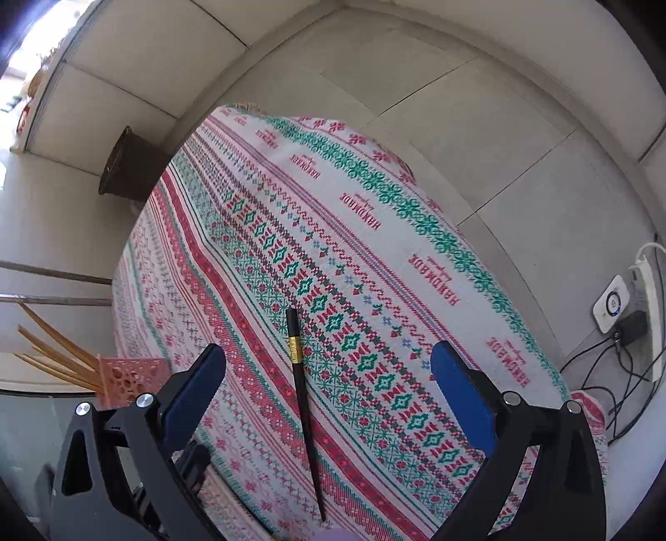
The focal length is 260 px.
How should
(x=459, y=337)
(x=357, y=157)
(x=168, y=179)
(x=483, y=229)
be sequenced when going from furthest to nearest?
(x=483, y=229) → (x=168, y=179) → (x=357, y=157) → (x=459, y=337)

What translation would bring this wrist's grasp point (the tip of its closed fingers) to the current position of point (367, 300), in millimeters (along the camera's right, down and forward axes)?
(24, -20, 38)

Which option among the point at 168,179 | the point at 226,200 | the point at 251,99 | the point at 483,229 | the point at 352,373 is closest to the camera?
the point at 352,373

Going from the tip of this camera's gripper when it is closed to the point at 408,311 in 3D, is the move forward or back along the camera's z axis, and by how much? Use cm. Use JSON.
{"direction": "forward", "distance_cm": 2.4}

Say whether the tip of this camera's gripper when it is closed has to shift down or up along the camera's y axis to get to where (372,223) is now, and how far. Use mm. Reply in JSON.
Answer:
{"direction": "up", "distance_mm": 72}

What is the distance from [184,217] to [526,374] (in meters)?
0.36

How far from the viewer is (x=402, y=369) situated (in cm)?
14.9

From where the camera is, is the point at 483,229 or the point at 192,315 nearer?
the point at 192,315

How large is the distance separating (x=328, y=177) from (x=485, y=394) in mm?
182

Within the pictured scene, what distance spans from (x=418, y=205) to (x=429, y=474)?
18.7 centimetres

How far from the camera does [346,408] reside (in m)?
0.16

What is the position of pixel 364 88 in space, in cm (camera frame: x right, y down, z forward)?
(8.8, -45.5, 50.0)

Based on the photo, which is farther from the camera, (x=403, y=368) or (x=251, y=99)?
(x=251, y=99)

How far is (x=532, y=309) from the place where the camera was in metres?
0.31

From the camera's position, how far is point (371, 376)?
15.8cm

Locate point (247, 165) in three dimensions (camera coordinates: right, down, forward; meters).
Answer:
(-0.081, -0.109, 0.230)

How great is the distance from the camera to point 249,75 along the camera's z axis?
0.74 meters

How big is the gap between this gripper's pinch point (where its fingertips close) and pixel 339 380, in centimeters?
5.2

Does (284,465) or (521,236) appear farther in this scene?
(521,236)

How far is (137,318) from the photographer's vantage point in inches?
12.25

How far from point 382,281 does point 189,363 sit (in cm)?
22.8

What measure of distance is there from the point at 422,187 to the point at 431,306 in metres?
0.34

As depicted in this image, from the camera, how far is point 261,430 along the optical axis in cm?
18.9

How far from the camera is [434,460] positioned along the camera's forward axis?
5.00 inches

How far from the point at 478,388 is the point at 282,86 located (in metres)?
0.87

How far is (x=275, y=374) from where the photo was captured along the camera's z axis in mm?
192

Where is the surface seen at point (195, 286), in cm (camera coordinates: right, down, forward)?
(-14.0, 1.2, 24.6)
